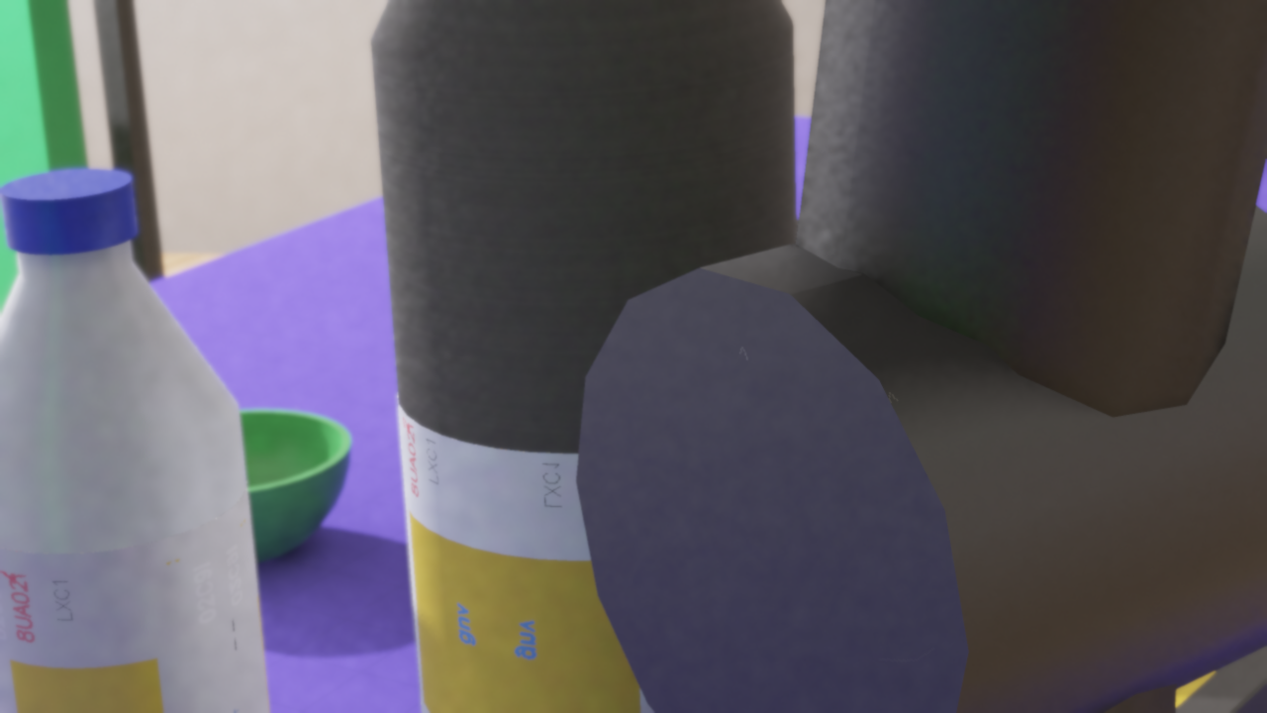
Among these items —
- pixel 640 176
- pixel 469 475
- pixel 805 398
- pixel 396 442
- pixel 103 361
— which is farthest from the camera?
pixel 396 442

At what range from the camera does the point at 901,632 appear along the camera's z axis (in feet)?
1.089

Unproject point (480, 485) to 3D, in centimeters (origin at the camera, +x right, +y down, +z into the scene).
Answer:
(-3.1, 2.6, 44.4)

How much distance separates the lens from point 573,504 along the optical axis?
0.438 meters

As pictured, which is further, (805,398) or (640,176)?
(640,176)

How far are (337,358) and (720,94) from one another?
59.9 centimetres

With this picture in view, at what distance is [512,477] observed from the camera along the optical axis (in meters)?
0.439

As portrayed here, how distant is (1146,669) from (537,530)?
0.134m

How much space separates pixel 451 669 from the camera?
0.466 meters

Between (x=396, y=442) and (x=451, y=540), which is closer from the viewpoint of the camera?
(x=451, y=540)

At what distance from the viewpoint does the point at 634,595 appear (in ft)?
1.272

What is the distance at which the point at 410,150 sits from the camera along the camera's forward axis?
0.432 m

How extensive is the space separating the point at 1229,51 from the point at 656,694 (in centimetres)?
15.1

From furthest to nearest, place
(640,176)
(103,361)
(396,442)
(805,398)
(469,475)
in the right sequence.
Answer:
1. (396,442)
2. (103,361)
3. (469,475)
4. (640,176)
5. (805,398)

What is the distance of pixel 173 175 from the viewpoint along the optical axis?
144.45 inches

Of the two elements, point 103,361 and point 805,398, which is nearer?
point 805,398

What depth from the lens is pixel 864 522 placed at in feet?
1.092

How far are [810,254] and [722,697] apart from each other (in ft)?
0.258

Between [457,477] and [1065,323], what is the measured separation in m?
0.156

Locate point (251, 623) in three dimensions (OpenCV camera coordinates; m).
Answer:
(-0.094, 0.065, 0.533)

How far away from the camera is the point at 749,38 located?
425 mm

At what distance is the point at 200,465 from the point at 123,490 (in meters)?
0.020

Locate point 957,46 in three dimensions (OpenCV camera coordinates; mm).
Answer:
(48, -46, 319)
